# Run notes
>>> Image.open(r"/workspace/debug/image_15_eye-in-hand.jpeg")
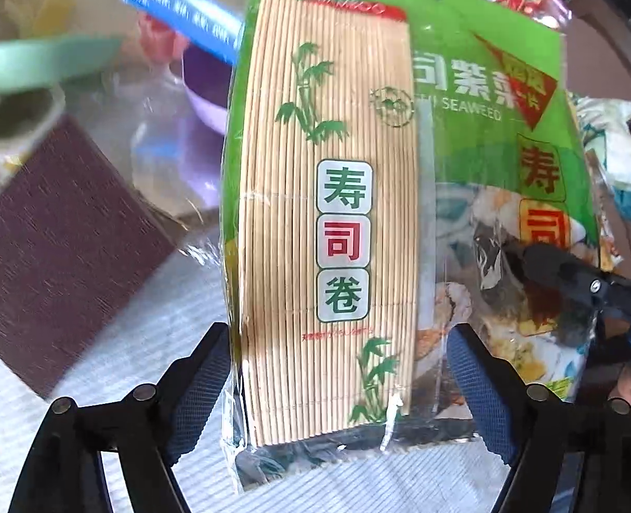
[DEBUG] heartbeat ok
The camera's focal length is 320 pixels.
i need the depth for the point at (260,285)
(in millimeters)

I'd say 104 millimetres.

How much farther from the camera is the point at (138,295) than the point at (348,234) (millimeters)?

Something like 32 millimetres.

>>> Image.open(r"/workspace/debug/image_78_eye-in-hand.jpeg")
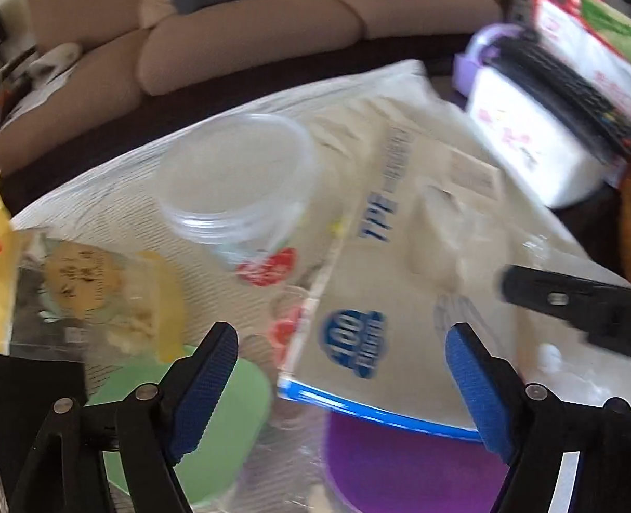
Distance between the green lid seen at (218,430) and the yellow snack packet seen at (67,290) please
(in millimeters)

approx 146 millimetres

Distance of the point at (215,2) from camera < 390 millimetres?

Nope.

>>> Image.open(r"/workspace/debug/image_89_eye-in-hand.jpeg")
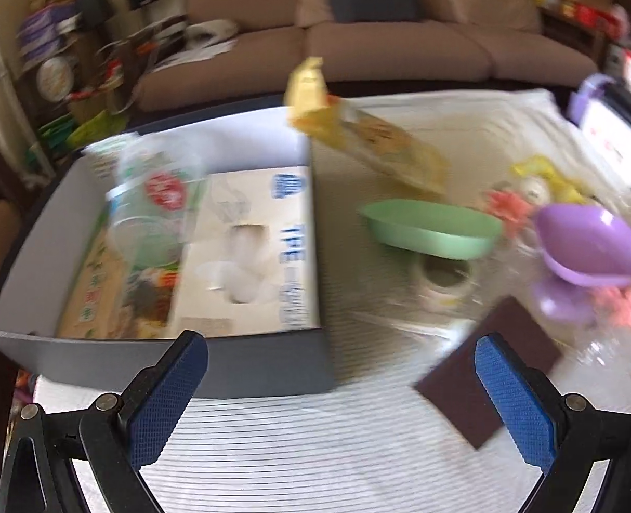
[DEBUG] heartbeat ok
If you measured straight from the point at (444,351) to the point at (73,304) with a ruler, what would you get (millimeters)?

Looks like 392 millimetres.

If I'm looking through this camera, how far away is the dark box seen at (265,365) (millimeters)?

That's 168 millimetres.

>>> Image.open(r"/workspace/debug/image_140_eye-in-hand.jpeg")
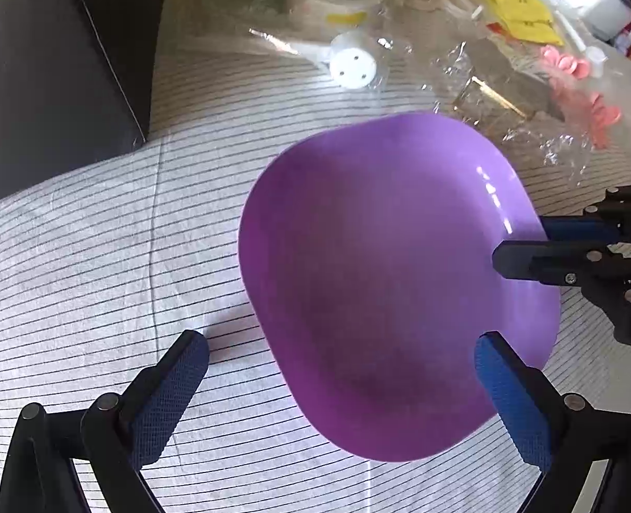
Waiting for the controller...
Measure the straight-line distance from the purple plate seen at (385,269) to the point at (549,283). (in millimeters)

That's roughly 73 millimetres.

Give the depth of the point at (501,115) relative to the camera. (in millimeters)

I'd estimate 172 millimetres.

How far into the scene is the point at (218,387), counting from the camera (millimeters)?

Somewhere near 123 millimetres.

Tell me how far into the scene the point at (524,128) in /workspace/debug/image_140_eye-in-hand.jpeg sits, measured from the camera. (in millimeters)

Depth: 176 millimetres.

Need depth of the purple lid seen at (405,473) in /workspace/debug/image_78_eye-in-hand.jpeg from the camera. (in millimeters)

It's 141 millimetres away.

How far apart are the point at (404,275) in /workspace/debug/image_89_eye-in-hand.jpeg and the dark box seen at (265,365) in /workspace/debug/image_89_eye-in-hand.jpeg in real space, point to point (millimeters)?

The distance is about 167 millimetres.

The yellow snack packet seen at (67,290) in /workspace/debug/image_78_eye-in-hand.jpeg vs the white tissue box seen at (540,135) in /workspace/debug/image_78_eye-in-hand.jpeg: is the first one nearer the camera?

Yep.

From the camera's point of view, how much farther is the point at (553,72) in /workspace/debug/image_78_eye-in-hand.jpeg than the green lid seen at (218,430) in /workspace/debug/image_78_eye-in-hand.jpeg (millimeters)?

Around 55 millimetres, I think.

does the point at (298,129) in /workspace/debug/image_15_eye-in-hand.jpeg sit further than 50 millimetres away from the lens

Yep.

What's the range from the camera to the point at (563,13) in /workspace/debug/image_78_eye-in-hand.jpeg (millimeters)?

Roughly 194 millimetres from the viewpoint.

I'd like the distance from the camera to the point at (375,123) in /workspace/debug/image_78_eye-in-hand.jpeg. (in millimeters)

About 311 millimetres from the camera.

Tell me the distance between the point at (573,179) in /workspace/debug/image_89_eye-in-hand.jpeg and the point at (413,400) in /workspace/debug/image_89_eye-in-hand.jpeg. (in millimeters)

Around 381 millimetres.

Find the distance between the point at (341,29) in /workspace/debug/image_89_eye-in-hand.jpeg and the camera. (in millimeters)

The point at (341,29) in /workspace/debug/image_89_eye-in-hand.jpeg sits about 945 millimetres away.

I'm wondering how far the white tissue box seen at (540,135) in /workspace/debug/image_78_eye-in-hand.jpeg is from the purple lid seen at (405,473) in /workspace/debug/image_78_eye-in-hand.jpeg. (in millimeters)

About 302 millimetres, straight-line.

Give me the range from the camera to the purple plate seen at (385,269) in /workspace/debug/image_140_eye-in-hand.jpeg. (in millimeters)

139 millimetres or so.

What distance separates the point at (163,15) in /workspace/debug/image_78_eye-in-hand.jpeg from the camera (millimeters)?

Looks like 789 millimetres.

